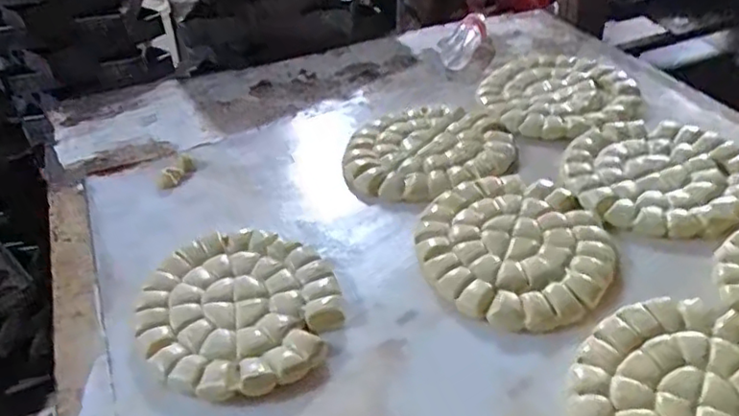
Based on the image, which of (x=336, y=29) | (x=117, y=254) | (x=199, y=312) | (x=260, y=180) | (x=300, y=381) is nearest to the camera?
(x=300, y=381)

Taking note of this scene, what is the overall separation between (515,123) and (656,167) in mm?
251

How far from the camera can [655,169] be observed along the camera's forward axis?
3.501ft

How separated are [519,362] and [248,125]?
2.468 feet

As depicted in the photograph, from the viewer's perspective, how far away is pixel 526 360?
2.579 feet

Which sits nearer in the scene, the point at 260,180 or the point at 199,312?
the point at 199,312

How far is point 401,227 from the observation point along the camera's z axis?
3.287 ft

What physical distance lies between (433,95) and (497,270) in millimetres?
593

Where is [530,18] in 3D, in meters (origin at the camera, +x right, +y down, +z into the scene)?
(0.423, -0.499, 1.714)

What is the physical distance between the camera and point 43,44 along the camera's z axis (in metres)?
2.00

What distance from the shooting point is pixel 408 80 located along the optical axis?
4.529ft

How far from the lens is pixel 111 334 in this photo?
860 millimetres

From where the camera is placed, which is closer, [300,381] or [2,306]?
[300,381]

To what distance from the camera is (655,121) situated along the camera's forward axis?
1.18 metres

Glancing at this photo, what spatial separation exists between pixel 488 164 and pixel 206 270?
0.50 meters

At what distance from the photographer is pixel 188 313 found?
85.7cm

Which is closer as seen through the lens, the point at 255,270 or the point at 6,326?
the point at 255,270

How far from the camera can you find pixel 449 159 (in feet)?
3.65

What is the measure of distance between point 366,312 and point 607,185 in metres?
0.46

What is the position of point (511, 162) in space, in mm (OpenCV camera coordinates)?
(241, -78, 1109)

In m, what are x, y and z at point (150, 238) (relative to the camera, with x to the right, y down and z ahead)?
(-0.344, 0.047, 1.024)

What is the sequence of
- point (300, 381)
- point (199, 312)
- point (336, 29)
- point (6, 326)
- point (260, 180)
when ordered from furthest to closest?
point (6, 326)
point (336, 29)
point (260, 180)
point (199, 312)
point (300, 381)

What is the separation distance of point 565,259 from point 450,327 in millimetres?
198
